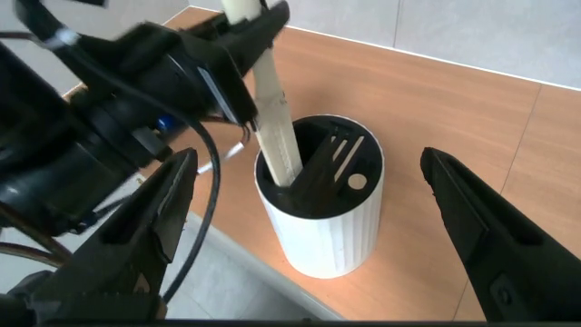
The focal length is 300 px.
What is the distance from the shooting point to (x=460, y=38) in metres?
0.623

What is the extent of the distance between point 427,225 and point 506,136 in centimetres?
25.7

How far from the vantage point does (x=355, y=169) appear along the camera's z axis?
13.70 inches

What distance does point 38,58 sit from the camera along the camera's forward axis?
762mm

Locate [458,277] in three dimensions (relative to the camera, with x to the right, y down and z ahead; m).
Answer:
(0.251, 0.170, 0.435)

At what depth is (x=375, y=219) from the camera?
0.391 meters

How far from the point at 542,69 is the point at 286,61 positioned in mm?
589

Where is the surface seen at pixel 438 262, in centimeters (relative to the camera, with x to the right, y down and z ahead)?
(22.9, 15.4, 45.2)

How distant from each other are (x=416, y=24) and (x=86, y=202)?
27.75 inches

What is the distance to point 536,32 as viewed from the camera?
0.538m

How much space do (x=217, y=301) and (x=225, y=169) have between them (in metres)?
0.909

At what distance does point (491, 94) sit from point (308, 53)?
0.472 meters

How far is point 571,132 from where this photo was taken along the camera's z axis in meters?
0.547

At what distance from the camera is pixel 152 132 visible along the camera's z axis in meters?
0.226

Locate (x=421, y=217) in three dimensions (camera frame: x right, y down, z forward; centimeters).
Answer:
(22.4, 9.3, 50.0)

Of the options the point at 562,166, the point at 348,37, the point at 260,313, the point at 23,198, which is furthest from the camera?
the point at 260,313

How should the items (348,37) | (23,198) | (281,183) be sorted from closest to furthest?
1. (23,198)
2. (281,183)
3. (348,37)

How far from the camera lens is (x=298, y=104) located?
73.3 cm

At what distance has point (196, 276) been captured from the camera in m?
1.371

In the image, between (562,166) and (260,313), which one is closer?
(562,166)

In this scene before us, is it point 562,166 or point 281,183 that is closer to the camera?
point 281,183

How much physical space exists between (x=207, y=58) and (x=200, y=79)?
0.021 m
